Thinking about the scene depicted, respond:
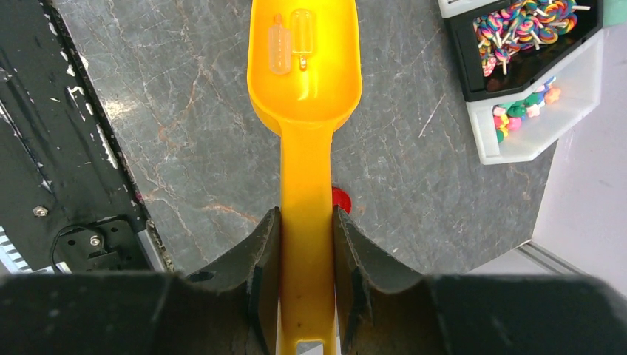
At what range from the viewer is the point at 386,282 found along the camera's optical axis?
0.070 metres

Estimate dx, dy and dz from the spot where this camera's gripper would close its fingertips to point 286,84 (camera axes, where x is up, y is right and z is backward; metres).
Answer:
(0.067, -0.012, -0.022)

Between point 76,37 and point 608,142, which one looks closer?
point 76,37

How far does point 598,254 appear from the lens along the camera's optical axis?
0.624 metres

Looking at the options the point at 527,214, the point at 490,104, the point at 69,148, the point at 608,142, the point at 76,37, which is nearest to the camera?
the point at 76,37

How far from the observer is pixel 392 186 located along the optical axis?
48.3 centimetres

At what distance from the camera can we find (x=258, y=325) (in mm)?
69

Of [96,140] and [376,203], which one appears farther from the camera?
[376,203]

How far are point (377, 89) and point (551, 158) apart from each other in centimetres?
45.3

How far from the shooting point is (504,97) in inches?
16.12

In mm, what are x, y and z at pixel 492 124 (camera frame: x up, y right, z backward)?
(76, 254, -449)

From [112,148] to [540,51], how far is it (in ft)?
1.752

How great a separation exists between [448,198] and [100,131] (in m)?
0.505

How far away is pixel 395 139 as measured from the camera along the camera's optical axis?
0.448m

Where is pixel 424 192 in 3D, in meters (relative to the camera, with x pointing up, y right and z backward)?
(-0.023, 0.182, -0.516)

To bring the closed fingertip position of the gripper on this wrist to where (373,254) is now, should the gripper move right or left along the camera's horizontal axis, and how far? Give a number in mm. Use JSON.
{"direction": "right", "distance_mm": 19}

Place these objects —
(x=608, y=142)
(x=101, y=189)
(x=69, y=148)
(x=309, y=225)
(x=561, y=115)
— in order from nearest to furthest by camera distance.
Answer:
(x=309, y=225) < (x=69, y=148) < (x=101, y=189) < (x=561, y=115) < (x=608, y=142)

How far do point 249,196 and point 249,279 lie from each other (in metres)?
0.327

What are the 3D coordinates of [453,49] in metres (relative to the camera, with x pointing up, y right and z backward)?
(0.162, 0.178, -0.398)

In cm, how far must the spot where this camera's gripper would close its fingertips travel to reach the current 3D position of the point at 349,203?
30.2

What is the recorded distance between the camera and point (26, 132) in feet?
0.915

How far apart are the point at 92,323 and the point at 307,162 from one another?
114mm

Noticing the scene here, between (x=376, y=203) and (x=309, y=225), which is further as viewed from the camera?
(x=376, y=203)

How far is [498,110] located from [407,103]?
161 mm

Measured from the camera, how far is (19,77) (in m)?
0.263

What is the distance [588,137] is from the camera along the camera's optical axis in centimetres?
58.1

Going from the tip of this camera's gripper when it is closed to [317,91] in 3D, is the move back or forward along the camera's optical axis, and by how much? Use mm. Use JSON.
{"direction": "forward", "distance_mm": 22}
